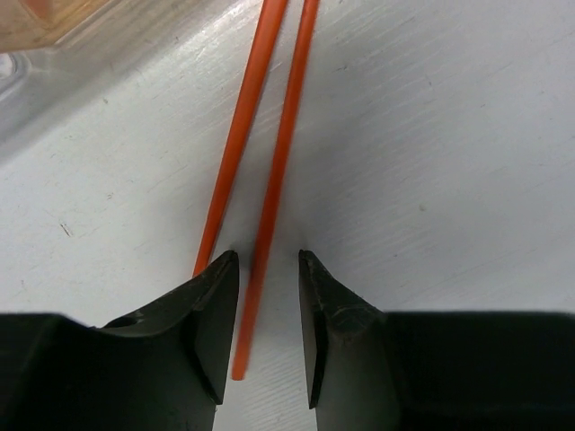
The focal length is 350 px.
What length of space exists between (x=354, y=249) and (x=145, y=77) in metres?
0.101

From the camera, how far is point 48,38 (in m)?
0.109

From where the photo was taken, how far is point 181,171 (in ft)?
0.428

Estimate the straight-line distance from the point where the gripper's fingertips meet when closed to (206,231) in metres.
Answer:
0.028

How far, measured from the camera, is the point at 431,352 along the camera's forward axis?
3.2 centimetres

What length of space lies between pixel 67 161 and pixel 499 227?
0.170 m

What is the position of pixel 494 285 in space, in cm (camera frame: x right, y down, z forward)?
(9.6, 3.0, 15.7)

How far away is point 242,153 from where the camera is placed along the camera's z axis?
0.416ft

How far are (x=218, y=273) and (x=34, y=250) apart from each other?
9.0cm

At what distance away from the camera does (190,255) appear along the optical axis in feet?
0.485

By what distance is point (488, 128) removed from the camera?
124mm

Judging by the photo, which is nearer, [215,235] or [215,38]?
[215,38]

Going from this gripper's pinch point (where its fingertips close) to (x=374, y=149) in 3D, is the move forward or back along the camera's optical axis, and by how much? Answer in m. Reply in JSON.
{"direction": "back", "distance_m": 0.023}

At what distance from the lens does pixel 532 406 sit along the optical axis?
29 mm

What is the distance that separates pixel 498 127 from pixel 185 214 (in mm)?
119

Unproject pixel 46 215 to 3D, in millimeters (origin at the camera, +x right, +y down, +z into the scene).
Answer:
(-93, -1, 138)

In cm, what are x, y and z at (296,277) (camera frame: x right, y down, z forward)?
(0.7, 2.6, 15.4)

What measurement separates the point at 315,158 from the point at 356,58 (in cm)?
3.5

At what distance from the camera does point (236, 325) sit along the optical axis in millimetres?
166

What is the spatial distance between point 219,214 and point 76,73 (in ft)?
0.219

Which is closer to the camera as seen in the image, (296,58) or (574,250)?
(296,58)

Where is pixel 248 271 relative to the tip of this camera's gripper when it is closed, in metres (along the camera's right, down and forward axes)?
(-0.008, 0.006, 0.002)

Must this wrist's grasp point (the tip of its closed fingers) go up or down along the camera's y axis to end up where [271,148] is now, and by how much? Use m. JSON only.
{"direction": "up", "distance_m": 0.042}

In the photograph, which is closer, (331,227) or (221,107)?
(221,107)

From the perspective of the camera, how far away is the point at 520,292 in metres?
0.159
